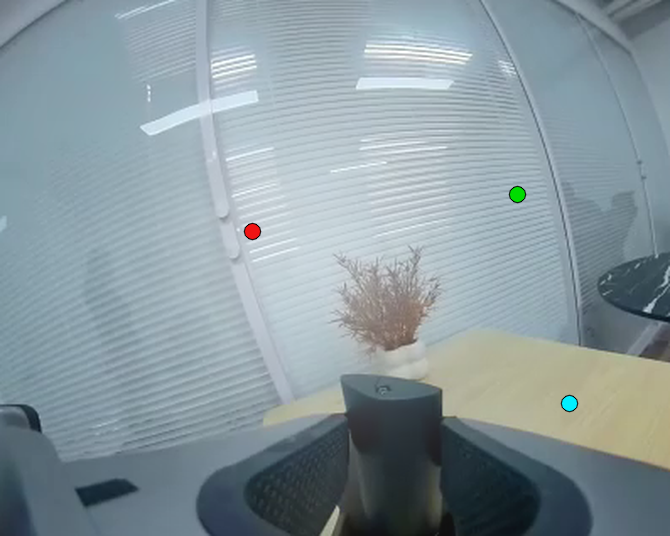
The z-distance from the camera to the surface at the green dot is 70.0 cm.
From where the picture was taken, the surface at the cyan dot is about 21.5 cm away.
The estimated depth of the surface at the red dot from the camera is 61.6 cm.
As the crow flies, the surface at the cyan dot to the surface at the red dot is 69.2 cm.
